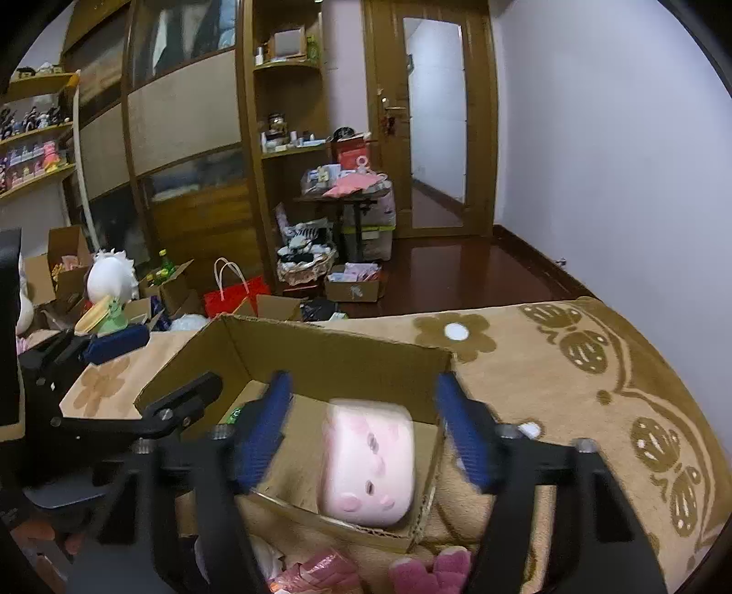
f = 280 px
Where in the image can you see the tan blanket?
x=540, y=365
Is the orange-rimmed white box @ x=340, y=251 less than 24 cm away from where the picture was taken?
not in frame
